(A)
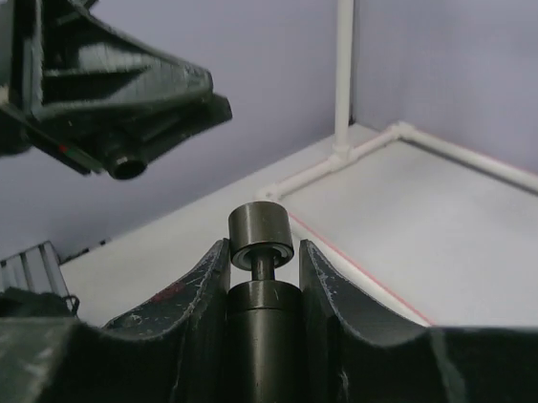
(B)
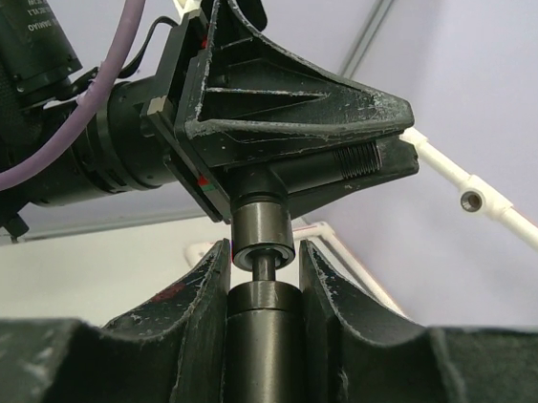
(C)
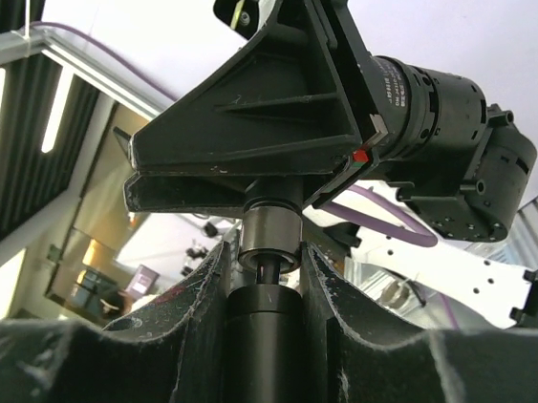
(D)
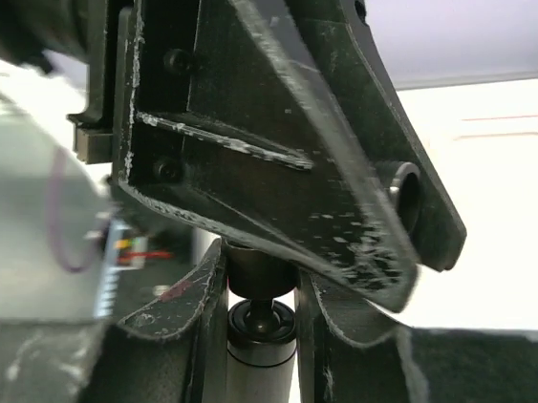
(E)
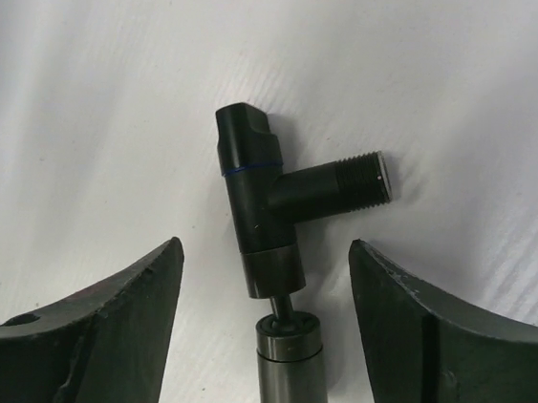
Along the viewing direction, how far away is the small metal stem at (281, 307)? 5.7 inches
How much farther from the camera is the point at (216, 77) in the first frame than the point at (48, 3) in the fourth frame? 22.9 inches
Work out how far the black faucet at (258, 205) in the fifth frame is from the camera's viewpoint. 5.7 inches
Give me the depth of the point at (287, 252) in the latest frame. 5.7 inches
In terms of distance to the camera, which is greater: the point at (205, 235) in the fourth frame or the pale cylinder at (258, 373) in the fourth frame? the point at (205, 235) in the fourth frame
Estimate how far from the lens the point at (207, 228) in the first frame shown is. 25.9 inches
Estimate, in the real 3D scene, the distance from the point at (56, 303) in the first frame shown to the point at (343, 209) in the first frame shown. 17.8 inches
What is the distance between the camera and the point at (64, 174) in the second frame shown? 7.7 inches
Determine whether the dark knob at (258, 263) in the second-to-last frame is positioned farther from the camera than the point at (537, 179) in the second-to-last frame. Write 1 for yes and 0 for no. 0
